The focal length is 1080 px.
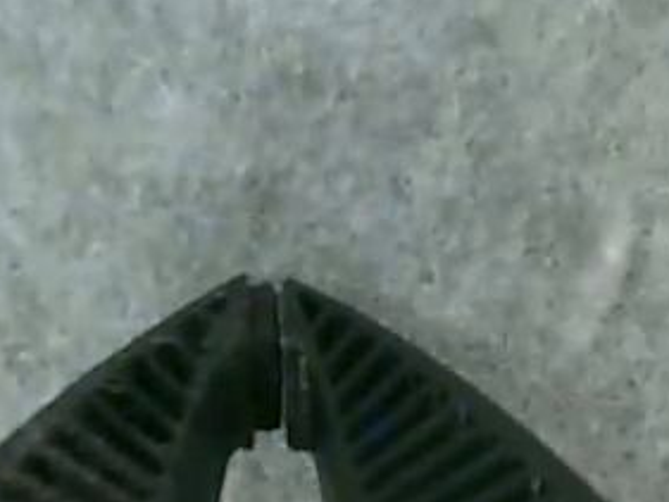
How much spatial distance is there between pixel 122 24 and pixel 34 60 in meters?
0.010

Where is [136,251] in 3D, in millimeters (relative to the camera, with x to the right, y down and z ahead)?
(-22, 0, 123)

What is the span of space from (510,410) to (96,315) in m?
0.051

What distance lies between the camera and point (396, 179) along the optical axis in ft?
0.409

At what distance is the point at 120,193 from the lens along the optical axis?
12.1 cm

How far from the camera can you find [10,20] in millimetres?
115

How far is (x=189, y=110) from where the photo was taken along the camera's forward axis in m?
0.120

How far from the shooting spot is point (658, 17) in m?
0.124

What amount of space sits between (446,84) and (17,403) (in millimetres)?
61

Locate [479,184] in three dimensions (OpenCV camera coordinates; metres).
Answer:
(0.017, -0.008, 0.126)

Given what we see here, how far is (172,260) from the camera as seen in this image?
123 millimetres

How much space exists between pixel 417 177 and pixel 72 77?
40 mm

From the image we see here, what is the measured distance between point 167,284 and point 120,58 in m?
0.026

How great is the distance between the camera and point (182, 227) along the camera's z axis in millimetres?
123

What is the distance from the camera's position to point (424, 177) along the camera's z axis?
12.5 centimetres

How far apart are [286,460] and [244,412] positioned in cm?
1.4

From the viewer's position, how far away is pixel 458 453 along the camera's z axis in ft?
0.335

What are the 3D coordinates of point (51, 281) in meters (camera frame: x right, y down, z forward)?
(-0.032, 0.003, 0.122)
